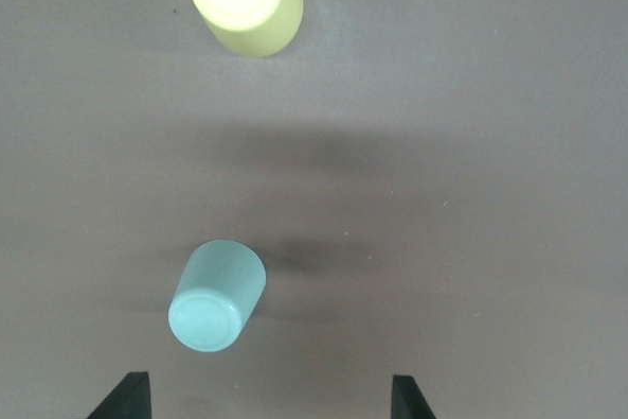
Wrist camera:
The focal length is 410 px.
How far are the fingers' ends from the pale yellow-green cup? Use a full sentence.
Answer:
From the end effector fingertips to the pale yellow-green cup it is 20.6 cm.
